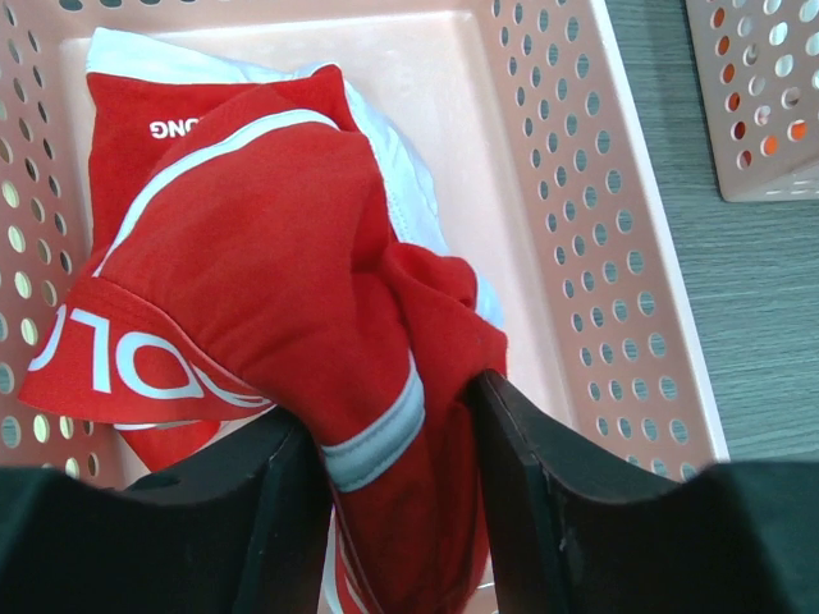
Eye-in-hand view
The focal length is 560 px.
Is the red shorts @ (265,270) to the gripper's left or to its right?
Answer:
left
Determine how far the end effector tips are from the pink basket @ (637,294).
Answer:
9.6 centimeters
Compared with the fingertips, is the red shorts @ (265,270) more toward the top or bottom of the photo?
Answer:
top
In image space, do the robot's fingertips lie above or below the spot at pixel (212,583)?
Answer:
above
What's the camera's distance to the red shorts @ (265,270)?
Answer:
11.2 centimeters
